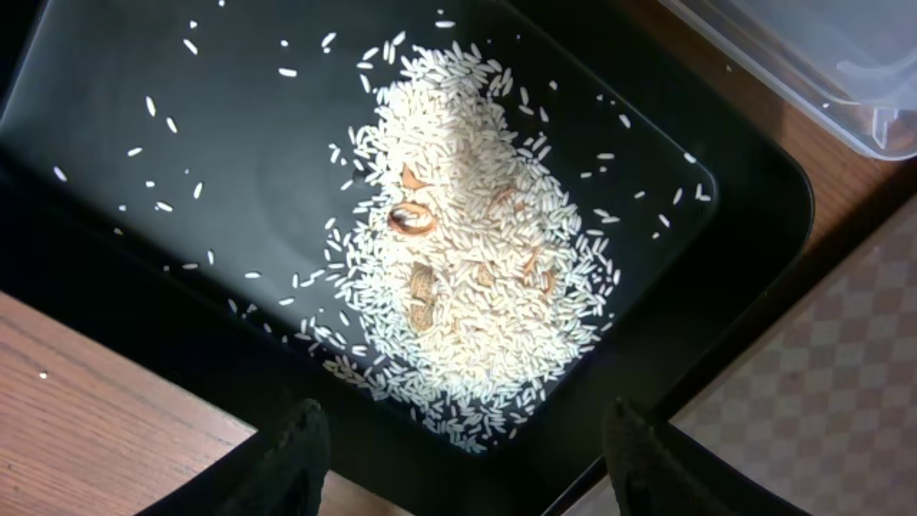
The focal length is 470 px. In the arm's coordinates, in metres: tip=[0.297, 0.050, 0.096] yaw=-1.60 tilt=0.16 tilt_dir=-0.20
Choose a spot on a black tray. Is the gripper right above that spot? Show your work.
Black tray: pixel (109, 58)
Going straight down, the gripper lands at: (454, 270)
Error right in the image ≈ -0.126 m
Error up in the image ≈ 0.080 m
Image right, in the arm's axes = (cos(yaw), sin(yaw)) = (cos(-1.60), sin(-1.60)) = (-0.029, -1.000)
Image up, in the arm's axes = (-sin(yaw), cos(yaw)) = (1.000, -0.029)
Move = error right × image right + error up × image up = -0.126 × (-0.029, -1.000) + 0.080 × (1.000, -0.029) = (0.084, 0.124) m
New position = tip + move = (0.297, 0.050) + (0.084, 0.124) = (0.381, 0.174) m
Distance to move = √(0.084² + 0.124²) = 0.150 m
Lined up (within 0.02 m)? 0.150 ≥ 0.02, so no
